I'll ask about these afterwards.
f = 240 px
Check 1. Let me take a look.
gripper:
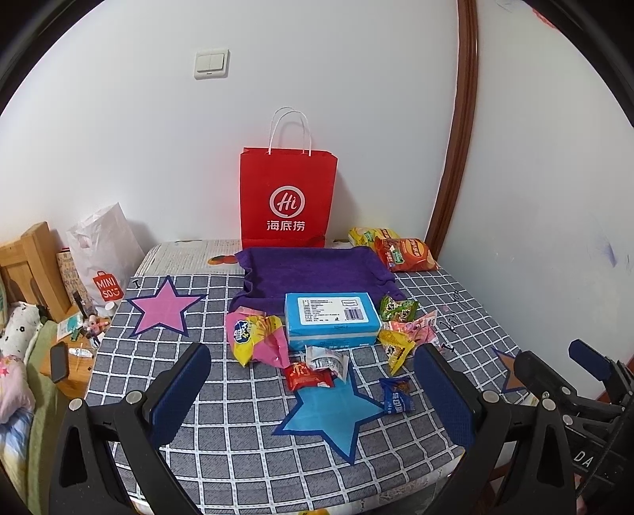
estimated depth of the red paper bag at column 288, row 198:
563 millimetres
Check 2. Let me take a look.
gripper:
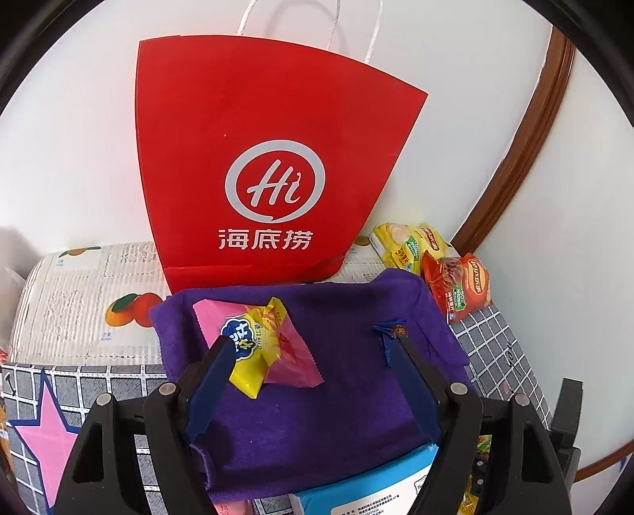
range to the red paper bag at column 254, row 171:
174 millimetres
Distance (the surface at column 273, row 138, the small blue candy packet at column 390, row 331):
258 millimetres
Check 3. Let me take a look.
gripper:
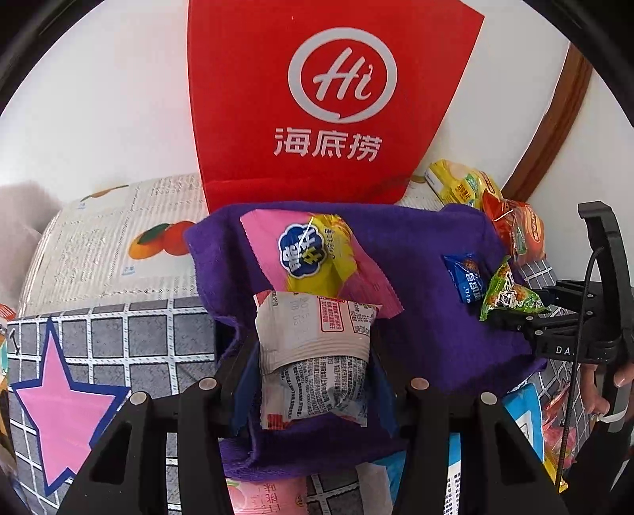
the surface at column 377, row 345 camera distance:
99 millimetres
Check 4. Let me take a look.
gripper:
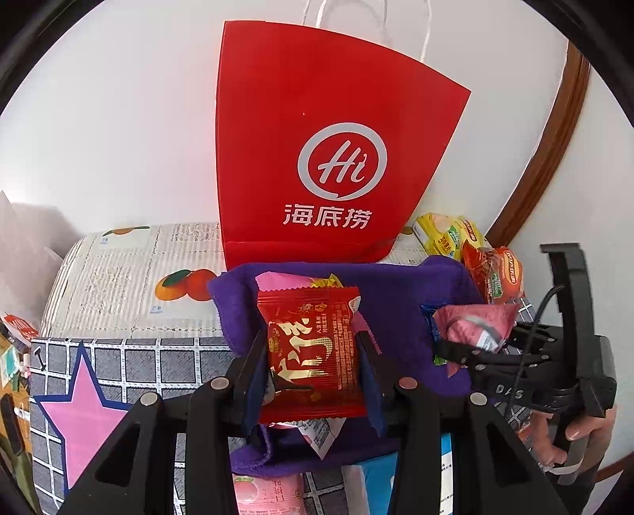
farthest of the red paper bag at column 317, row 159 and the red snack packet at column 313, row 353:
the red paper bag
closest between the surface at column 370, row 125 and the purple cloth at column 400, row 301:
the surface at column 370, row 125
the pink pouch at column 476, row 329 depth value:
168 millimetres
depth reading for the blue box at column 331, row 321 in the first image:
388 millimetres
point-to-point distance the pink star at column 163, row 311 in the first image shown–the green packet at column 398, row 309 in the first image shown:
469 millimetres
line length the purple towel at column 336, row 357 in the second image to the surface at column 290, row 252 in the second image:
131 millimetres
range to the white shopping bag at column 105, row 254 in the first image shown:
460 millimetres
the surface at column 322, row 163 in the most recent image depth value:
200 millimetres
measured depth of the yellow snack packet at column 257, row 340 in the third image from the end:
197 millimetres
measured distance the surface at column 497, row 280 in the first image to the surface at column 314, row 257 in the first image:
588 millimetres
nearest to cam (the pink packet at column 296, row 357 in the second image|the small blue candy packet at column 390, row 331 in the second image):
the pink packet
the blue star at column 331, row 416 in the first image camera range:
298 millimetres
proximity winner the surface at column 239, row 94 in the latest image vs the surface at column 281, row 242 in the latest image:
the surface at column 239, row 94 in the latest image
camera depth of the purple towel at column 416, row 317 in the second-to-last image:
205 millimetres
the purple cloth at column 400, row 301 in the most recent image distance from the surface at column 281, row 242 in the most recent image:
170 millimetres
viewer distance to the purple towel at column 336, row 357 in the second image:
267 millimetres
